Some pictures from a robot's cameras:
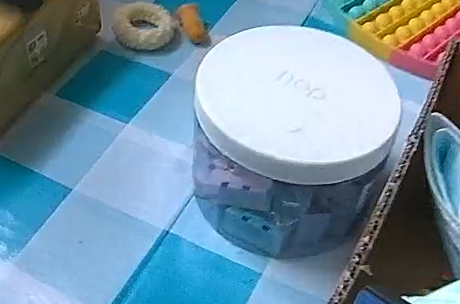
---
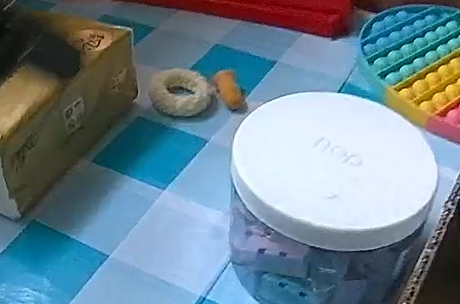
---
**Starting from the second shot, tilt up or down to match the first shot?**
Down

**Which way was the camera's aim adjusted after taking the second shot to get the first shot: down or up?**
Down

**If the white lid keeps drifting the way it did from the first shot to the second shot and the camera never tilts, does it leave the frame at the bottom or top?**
Bottom

